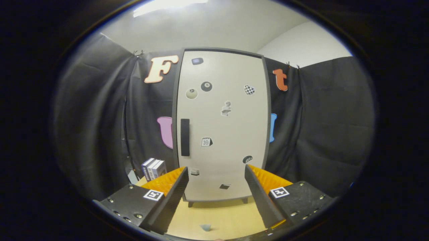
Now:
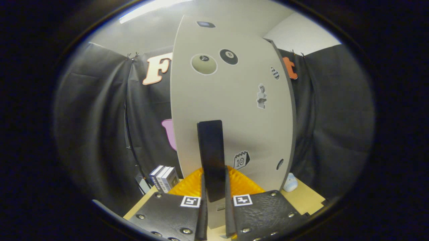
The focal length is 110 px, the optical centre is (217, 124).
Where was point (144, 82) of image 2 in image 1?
[145, 80]
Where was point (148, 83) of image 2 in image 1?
[149, 82]
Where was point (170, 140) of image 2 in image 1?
[162, 135]
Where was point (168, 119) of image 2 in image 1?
[163, 117]
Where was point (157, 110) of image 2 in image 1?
[154, 107]
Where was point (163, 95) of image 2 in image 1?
[161, 94]
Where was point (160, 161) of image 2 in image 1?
[151, 155]
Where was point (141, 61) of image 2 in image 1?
[146, 60]
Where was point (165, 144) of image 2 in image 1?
[158, 139]
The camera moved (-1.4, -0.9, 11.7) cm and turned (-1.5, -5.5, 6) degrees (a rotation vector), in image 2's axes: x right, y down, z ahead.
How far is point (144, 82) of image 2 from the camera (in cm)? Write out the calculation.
Match in image 1: (145, 80)
Lens distortion: too large to triangulate
Depth ≈ 64.5 cm
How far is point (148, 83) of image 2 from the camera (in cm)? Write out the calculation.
Match in image 1: (149, 82)
Lens distortion: too large to triangulate
Depth ≈ 64.8 cm
